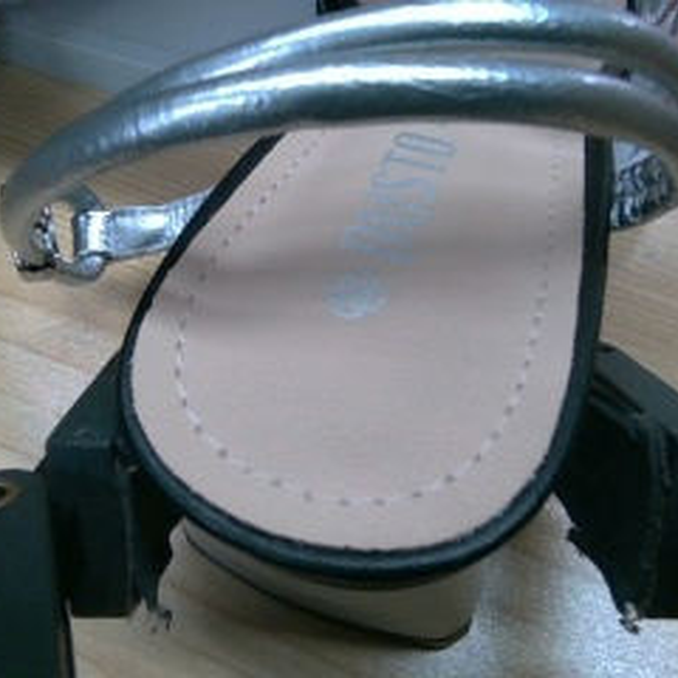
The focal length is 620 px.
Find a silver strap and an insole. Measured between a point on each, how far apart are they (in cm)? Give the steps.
Silver strap: at (221, 94), depth ≈ 4.9 cm
Insole: at (348, 363), depth ≈ 6.1 cm
Difference across the image ≈ 2.5 cm
Depth difference = 6.1 - 4.9 = 1.2 cm
Total distance = √(difference across the image² + depth difference²) = √(2.5² + 1.2²) = 2.8 cm
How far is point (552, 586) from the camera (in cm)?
10.1
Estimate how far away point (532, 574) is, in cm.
10.3
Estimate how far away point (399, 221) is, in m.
0.071
